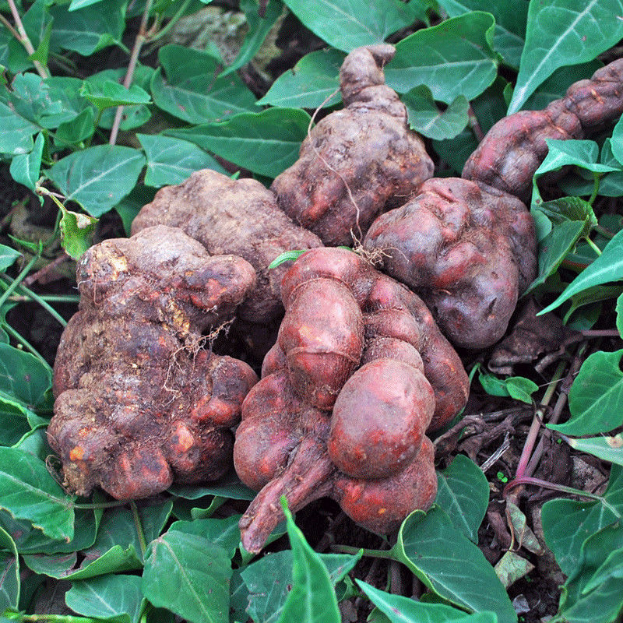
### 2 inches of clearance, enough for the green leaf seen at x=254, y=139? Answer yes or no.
yes

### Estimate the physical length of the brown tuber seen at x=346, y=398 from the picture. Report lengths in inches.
4.7 inches

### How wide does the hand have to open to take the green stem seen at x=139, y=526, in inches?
0.1 inches

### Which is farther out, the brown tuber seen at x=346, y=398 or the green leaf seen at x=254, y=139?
the green leaf

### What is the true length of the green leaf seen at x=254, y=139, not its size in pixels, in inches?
2.9 inches

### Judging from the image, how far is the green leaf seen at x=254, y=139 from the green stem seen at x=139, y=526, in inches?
8.2 inches

